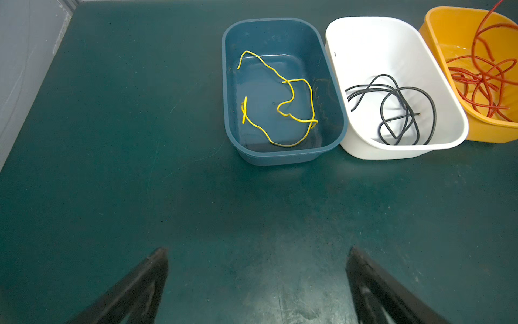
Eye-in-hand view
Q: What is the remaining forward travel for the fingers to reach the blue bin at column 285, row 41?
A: 33.9 cm
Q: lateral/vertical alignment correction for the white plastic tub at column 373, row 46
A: right: 23.9 cm and up: 10.8 cm
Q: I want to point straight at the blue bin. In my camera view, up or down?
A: up
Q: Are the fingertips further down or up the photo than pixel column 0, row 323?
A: up
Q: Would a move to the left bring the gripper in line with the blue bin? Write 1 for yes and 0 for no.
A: 0
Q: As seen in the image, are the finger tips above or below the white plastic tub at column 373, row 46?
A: below
